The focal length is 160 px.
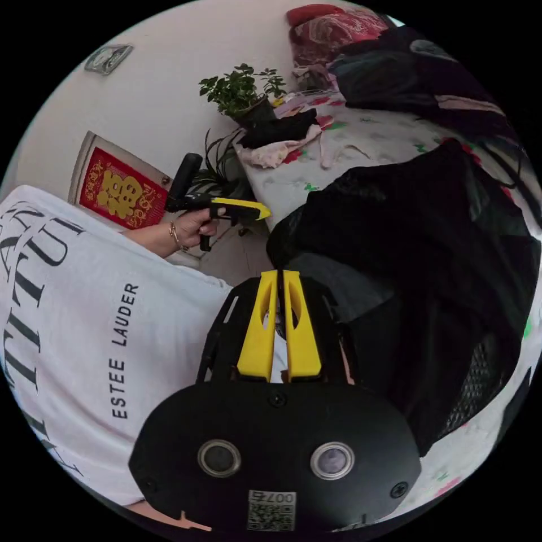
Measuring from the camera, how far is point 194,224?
0.273 metres

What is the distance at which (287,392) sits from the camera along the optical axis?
46mm

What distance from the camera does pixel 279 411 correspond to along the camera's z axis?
4.1 cm

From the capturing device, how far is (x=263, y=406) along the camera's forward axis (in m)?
0.042
